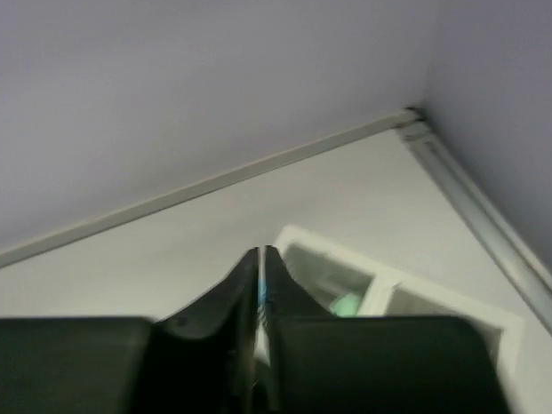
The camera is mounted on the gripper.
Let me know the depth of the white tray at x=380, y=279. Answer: around 25.9 centimeters
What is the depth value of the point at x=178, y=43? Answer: around 37.1 centimeters
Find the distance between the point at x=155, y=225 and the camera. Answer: around 48.6 centimeters
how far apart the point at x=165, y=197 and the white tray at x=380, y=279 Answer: around 35.9 centimeters
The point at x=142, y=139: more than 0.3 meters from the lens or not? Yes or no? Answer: yes
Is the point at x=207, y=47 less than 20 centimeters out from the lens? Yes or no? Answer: no
